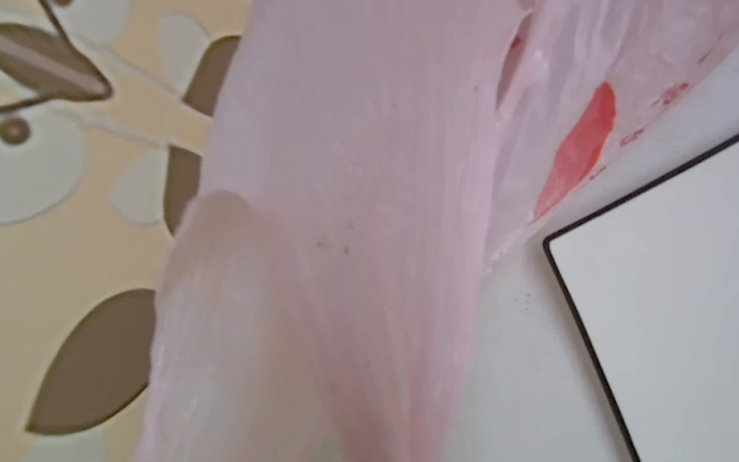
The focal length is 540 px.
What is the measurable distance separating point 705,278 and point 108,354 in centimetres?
37.6

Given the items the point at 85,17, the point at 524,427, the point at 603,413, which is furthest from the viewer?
the point at 85,17

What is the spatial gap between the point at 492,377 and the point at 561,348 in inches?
1.61

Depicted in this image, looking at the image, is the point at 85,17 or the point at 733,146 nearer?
the point at 733,146

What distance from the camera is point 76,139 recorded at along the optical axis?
0.368 m

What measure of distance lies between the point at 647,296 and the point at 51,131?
36.2cm

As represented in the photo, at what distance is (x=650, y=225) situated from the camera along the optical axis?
0.240 metres

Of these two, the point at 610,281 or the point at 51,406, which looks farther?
the point at 51,406

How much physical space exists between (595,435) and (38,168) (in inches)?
14.01

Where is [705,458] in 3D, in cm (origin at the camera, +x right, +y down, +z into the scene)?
(13.6, 8.6, 20.9)

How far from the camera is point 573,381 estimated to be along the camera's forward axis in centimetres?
25.8

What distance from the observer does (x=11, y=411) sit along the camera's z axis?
1.161 ft

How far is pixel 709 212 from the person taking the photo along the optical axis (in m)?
0.227

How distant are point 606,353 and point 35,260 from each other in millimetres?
343

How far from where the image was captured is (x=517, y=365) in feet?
0.914

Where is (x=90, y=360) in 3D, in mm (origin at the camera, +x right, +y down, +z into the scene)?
(-191, 83, 385)

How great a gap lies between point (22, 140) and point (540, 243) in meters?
0.318

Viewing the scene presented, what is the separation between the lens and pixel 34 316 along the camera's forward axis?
358 millimetres

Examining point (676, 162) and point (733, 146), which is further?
point (676, 162)

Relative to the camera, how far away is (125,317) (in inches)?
15.73

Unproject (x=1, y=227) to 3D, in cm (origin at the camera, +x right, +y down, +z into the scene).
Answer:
(-22.2, -0.2, 34.1)

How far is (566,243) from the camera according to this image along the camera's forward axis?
25.8cm

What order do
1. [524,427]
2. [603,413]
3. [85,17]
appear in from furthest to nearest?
[85,17]
[524,427]
[603,413]
